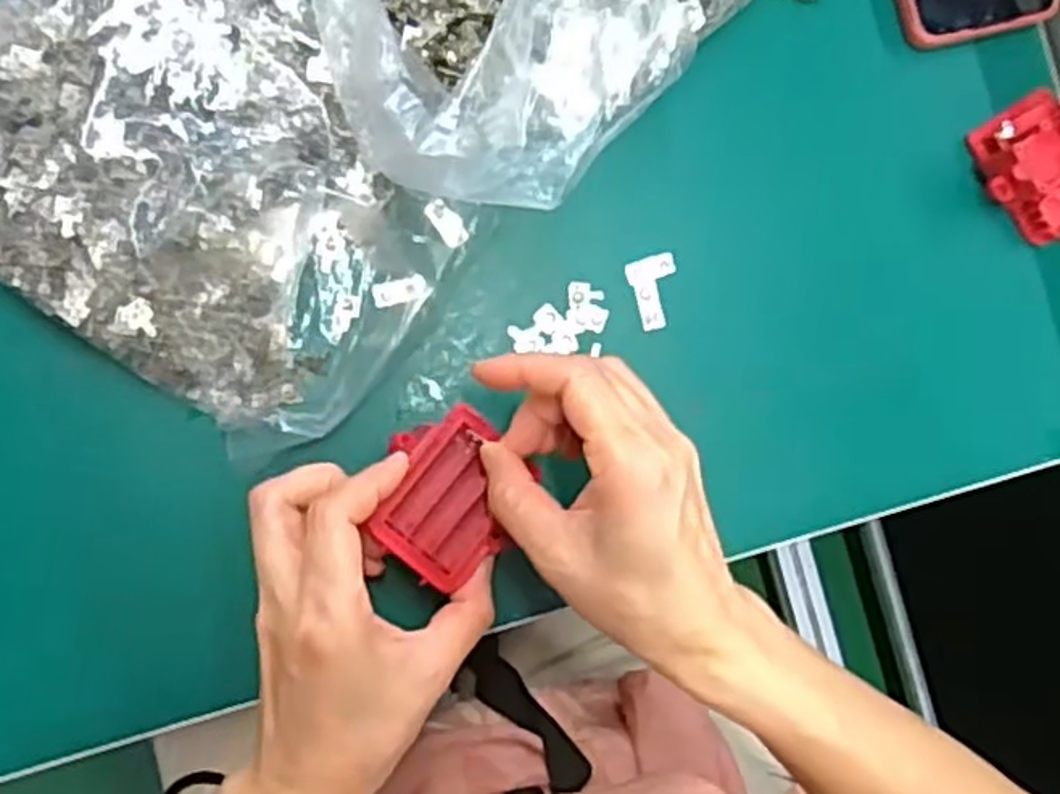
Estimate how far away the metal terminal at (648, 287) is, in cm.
45.1
